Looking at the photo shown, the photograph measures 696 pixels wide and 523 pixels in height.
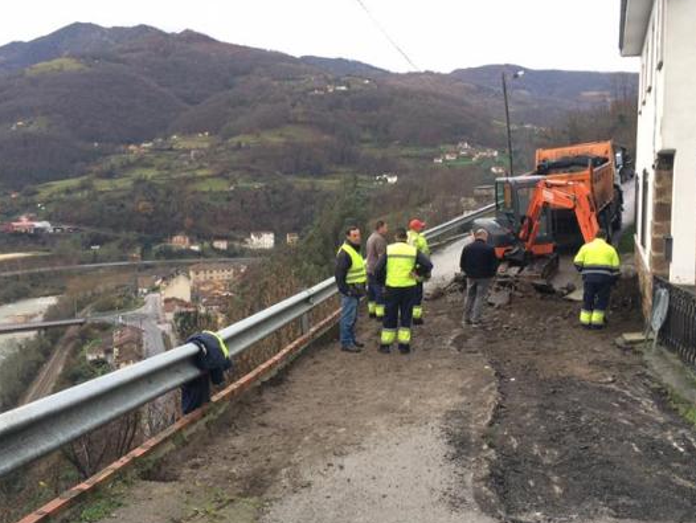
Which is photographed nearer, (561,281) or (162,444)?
(162,444)

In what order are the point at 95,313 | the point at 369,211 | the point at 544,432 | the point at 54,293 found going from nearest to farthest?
the point at 544,432 → the point at 369,211 → the point at 95,313 → the point at 54,293

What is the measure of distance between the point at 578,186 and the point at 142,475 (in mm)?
11488

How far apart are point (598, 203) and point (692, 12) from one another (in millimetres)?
7354

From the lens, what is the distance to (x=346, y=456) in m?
5.26

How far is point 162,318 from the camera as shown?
93.7ft

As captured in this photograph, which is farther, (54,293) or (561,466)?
(54,293)

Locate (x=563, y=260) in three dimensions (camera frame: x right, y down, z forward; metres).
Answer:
(4.81, -0.03, 16.35)

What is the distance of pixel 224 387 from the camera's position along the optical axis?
703cm

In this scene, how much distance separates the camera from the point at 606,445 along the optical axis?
5.52 m

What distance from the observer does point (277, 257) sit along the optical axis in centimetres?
2495

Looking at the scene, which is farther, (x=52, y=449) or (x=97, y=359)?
(x=97, y=359)

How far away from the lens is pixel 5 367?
35930 millimetres

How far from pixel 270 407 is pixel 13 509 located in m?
2.23

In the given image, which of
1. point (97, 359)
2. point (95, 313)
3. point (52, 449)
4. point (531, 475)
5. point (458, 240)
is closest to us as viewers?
point (52, 449)

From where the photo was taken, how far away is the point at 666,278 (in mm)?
10219

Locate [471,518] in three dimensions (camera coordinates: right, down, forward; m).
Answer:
(0.70, 1.45, 4.17)

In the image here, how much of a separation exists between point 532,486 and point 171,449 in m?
2.48

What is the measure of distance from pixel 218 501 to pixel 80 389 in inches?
41.8

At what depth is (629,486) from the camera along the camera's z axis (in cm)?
465

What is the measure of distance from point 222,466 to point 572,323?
7.76m

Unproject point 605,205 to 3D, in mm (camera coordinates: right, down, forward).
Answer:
(6153, -1331, 17467)

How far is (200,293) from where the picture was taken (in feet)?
96.6
